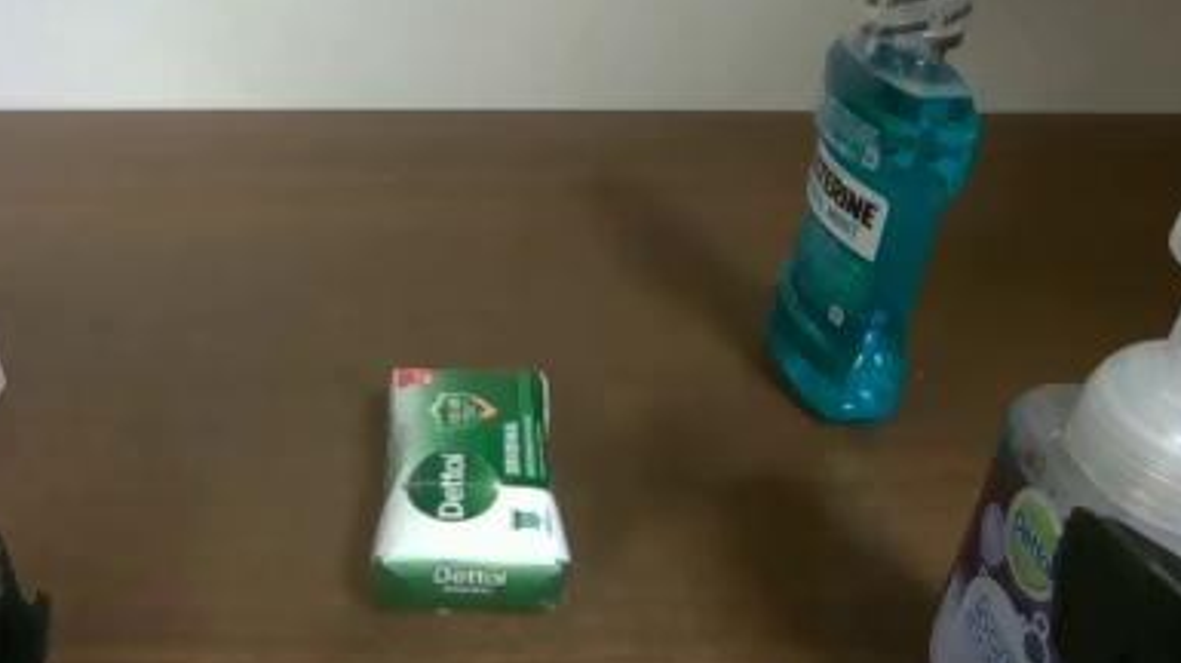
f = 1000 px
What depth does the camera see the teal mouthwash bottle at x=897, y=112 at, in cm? I'd say 32.8 centimeters.
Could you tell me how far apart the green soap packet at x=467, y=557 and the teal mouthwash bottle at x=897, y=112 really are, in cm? Roughly 19.8 centimeters.
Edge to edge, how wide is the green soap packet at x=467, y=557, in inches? About 2.0 inches across.
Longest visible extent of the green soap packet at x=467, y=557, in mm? 79 millimeters.
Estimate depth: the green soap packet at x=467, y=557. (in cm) Depth: 28.4 centimeters.
